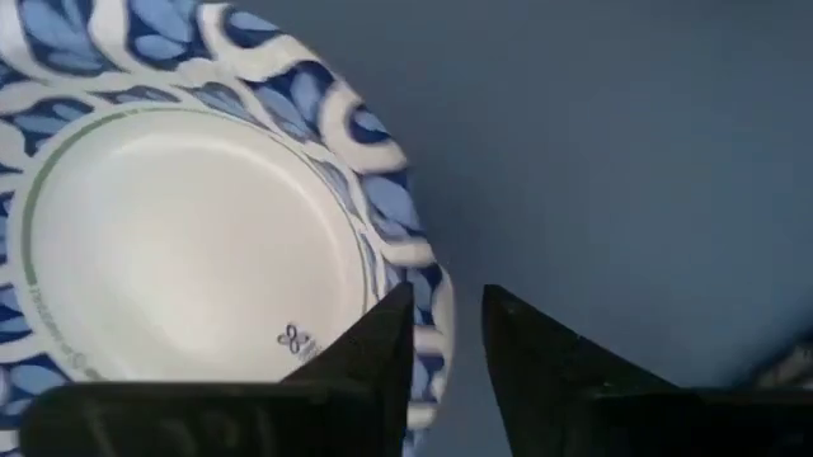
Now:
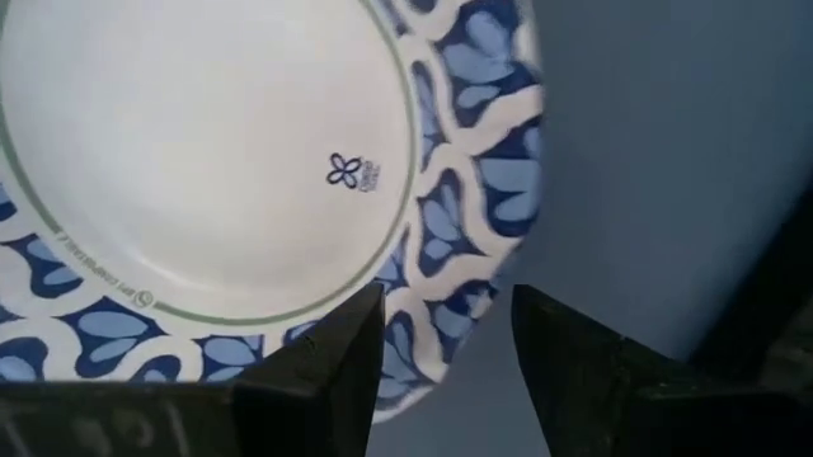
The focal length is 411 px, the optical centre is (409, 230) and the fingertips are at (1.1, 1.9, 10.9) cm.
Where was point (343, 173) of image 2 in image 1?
[291, 340]
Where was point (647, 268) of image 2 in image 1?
out of view
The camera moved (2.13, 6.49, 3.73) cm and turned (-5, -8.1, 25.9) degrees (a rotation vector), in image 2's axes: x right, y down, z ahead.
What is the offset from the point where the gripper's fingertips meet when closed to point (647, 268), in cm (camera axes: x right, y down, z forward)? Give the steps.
In image 1: out of view, so can't triangulate
Estimated depth ≈ 16.1 cm
Right of the camera = (x − centre x) × depth ÷ focal length = (647 − 409) × 16.1 ÷ 411 = 9.3 cm
Down from the camera = (y − centre y) × depth ÷ focal length = (268 − 230) × 16.1 ÷ 411 = 1.5 cm
Offset = (right, down, depth) − fingertips = (9.3, 1.5, 16.1) − (1.1, 1.9, 10.9) = (8.2, -0.4, 5.2) cm
If I closed now, would that point be between the fingertips? no
